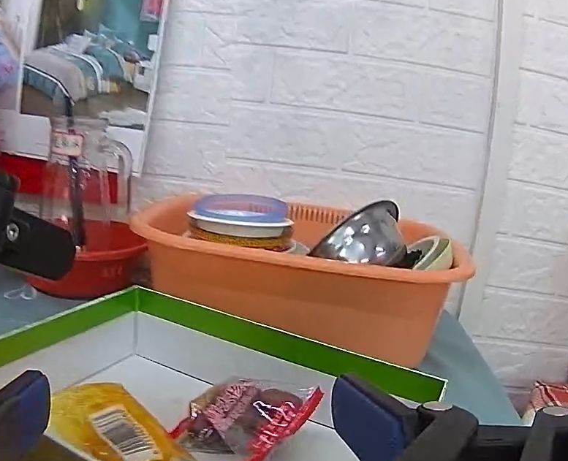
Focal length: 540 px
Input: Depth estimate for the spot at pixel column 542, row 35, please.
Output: 639 mm.
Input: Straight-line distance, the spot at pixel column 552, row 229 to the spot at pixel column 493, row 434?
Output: 691 mm.
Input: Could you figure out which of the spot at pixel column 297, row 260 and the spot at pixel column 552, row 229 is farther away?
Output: The spot at pixel column 552, row 229.
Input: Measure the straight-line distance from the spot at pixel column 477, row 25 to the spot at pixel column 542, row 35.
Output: 95 mm.
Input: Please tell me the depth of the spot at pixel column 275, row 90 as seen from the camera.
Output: 674 mm.
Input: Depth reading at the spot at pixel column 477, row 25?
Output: 643 mm.
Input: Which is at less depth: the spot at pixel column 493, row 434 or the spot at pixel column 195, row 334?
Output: The spot at pixel column 493, row 434.
